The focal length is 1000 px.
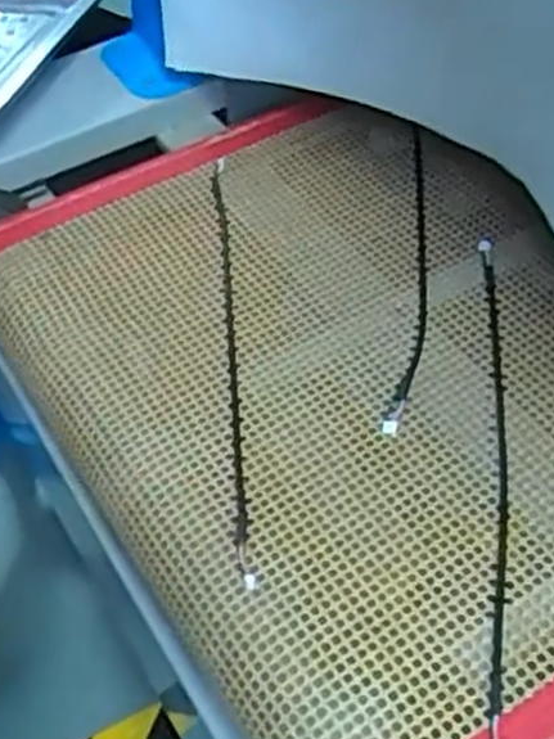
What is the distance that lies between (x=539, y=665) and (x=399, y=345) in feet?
0.567

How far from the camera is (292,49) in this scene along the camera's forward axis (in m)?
0.564

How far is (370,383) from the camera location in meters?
0.508

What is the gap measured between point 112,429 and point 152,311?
7.5 cm

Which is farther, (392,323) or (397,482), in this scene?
(392,323)

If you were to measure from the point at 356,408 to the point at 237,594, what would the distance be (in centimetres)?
11.2

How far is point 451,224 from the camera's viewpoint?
57.5cm

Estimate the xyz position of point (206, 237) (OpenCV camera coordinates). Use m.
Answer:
(-0.041, -0.076, 0.571)

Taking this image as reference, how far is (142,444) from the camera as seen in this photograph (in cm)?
49.0

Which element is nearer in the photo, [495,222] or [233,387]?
[233,387]

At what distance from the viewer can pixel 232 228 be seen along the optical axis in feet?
1.878

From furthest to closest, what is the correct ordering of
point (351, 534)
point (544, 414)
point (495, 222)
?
point (495, 222)
point (544, 414)
point (351, 534)

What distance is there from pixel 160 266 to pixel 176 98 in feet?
0.474

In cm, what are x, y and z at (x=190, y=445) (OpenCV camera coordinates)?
(-4.2, 3.6, 48.7)

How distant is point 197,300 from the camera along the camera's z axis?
1.779 feet

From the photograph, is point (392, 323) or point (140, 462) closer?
point (140, 462)

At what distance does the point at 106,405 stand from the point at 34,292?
3.48 inches

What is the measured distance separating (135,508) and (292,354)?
11.5cm

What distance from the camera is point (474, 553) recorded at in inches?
17.69

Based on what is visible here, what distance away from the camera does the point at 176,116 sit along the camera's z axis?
2.122ft

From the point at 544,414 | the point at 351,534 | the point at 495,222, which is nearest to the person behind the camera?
the point at 351,534

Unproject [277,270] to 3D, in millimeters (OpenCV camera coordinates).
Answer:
(0, -55, 558)

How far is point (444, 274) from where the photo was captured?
0.555 metres
